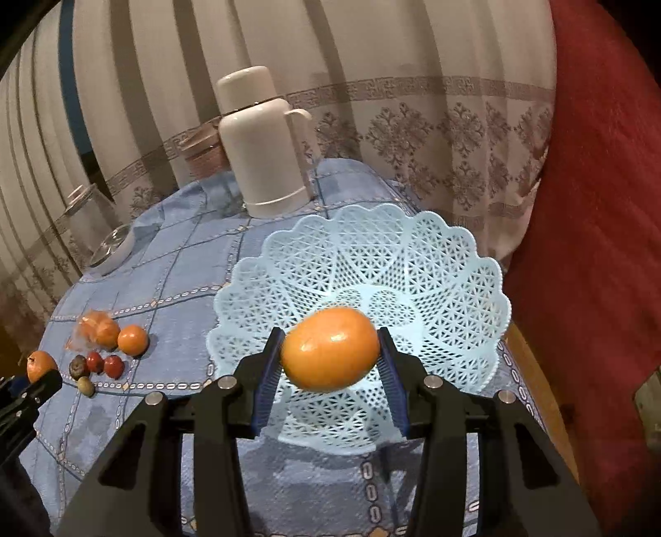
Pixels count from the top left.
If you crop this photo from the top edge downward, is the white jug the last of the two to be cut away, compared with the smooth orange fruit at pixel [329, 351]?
No
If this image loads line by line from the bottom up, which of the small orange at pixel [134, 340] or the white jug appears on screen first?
The small orange
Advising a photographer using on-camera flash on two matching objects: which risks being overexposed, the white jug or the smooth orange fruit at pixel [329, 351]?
The smooth orange fruit
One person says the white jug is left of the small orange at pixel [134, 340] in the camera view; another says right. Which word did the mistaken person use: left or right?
Left
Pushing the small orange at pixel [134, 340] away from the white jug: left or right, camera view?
Left
